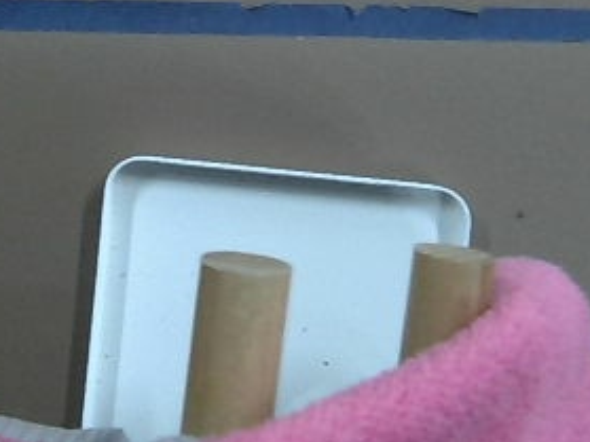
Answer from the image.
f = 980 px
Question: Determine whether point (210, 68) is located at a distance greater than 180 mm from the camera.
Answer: Yes

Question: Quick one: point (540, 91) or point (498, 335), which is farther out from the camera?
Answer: point (540, 91)

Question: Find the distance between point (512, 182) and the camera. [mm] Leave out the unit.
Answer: 301

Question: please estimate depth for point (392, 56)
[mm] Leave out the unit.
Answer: 292

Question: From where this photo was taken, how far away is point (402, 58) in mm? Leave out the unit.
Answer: 293

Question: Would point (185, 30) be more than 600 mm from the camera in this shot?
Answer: No

